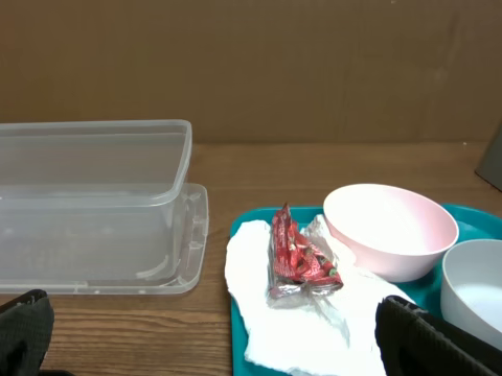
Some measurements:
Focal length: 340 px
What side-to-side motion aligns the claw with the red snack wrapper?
77 millimeters to the right
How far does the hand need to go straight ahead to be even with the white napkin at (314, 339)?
Around 108 millimeters
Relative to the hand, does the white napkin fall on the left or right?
Right
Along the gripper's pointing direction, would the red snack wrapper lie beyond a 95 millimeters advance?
Yes
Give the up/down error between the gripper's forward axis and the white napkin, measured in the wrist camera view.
142 millimeters down
